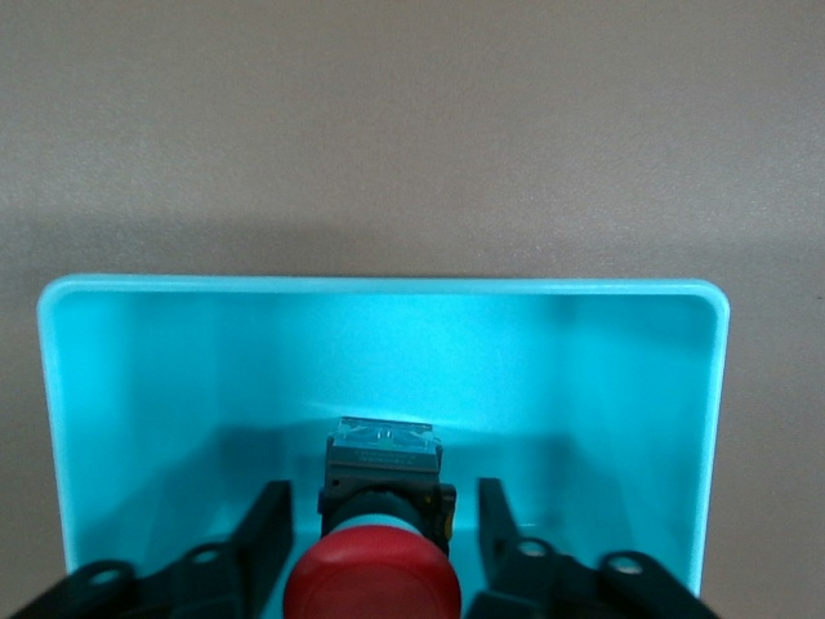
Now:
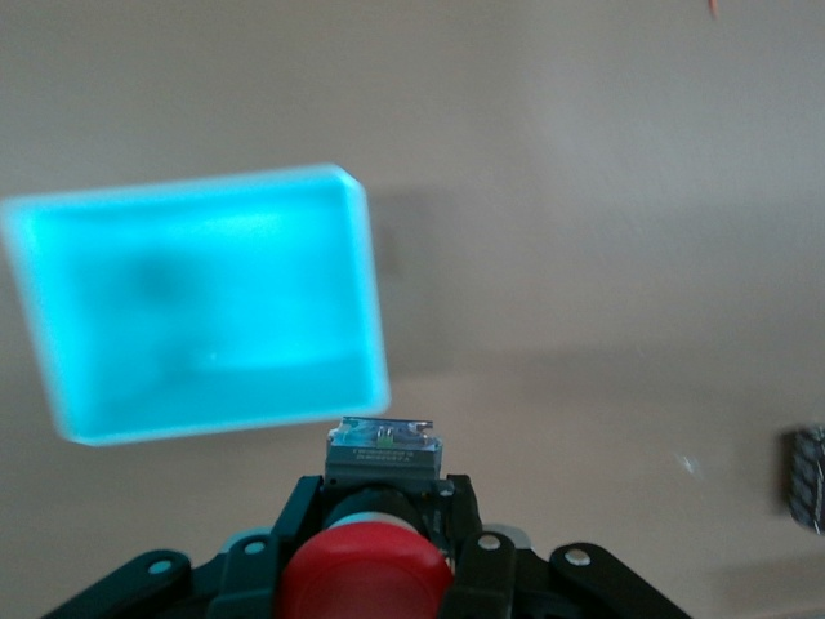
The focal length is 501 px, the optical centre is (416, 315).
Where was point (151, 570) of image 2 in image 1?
on the gripper
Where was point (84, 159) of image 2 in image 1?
[152, 183]
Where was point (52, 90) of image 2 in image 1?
[118, 69]
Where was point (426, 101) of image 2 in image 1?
[708, 155]
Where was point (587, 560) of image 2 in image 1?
on the gripper
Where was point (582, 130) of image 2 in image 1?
out of view
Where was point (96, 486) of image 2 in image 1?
out of view
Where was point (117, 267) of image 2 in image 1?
[184, 366]
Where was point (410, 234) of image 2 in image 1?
hidden
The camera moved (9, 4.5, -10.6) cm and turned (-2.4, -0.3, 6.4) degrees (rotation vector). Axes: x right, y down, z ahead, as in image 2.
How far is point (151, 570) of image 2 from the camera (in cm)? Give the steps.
In image 1: it moves with the camera, so can't triangulate
Depth by eye ≈ 10.5 cm
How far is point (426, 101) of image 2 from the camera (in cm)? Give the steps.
In image 1: (708, 155)
Lens distortion: small
Without the rotation = (708, 155) rotated by (2.4, 0.3, -6.4) degrees = (695, 99)
Parallax in x = 695 − 426 = 269 px
Pixels from centre = 695 − 416 = 279 px
Depth = (focal length × move right − pixels from centre × move ahead) ÷ parallax = (501 × 9 − 279 × (-10.6)) ÷ 269 = (4509 − (-2957.4)) ÷ 269 = 7466.4 ÷ 269 = 27.8 cm
